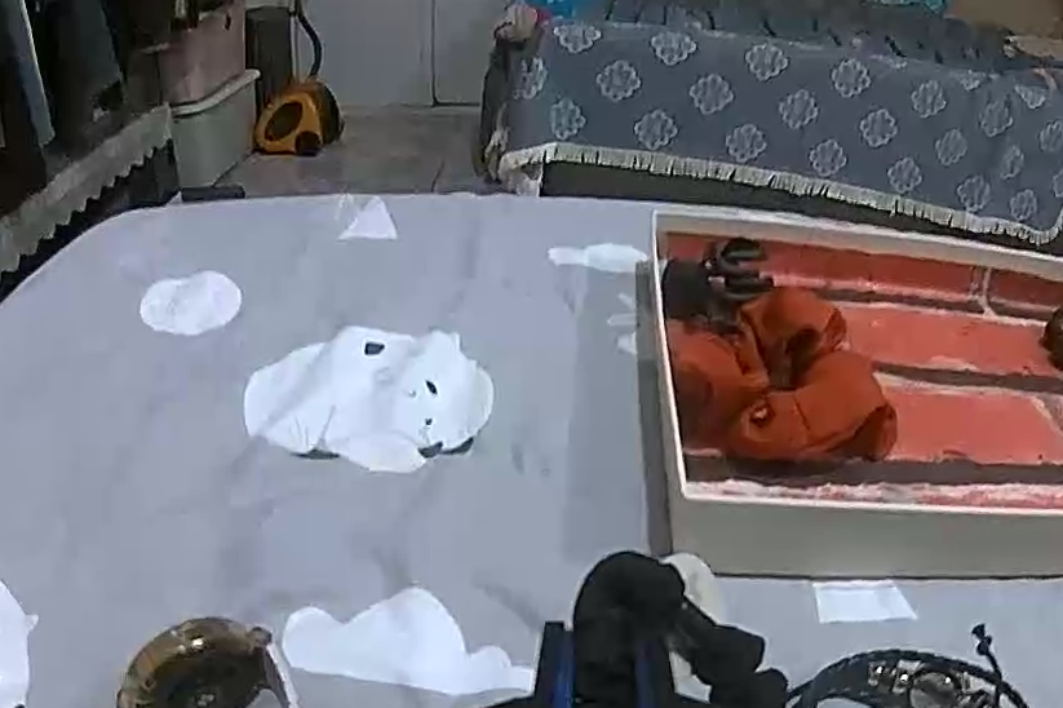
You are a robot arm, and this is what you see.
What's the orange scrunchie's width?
~0.078 m
